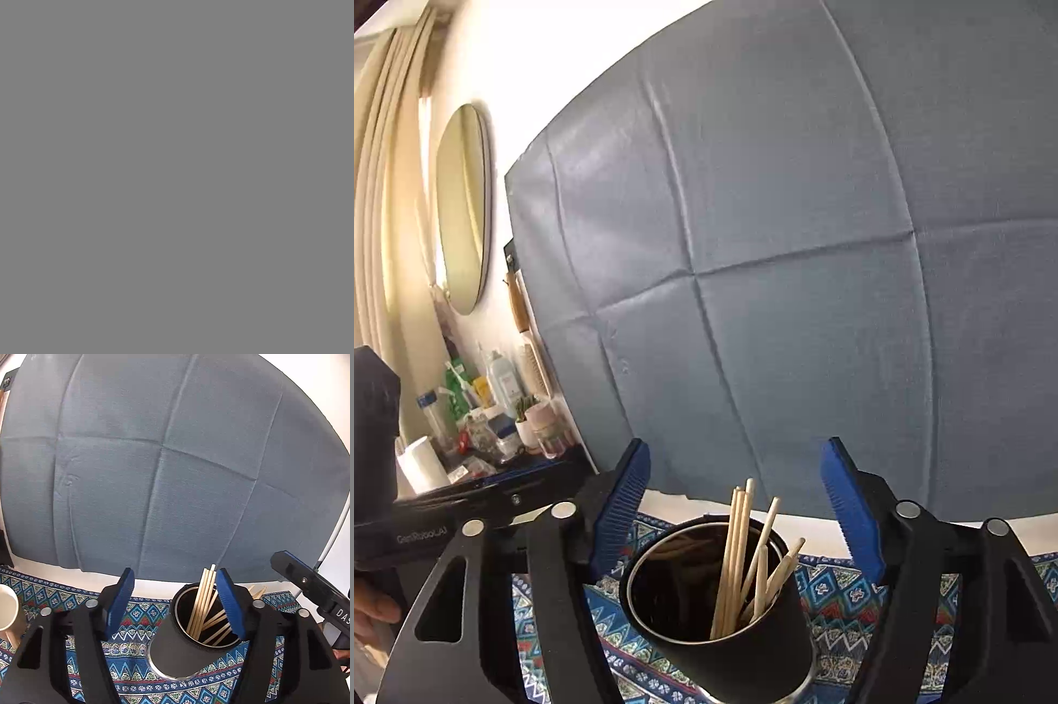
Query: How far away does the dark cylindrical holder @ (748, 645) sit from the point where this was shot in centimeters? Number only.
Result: 11.8
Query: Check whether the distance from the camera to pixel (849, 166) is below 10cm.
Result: no
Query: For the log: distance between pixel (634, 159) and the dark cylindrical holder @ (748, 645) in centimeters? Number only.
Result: 42.2
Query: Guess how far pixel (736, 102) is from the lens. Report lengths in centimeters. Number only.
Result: 23.8
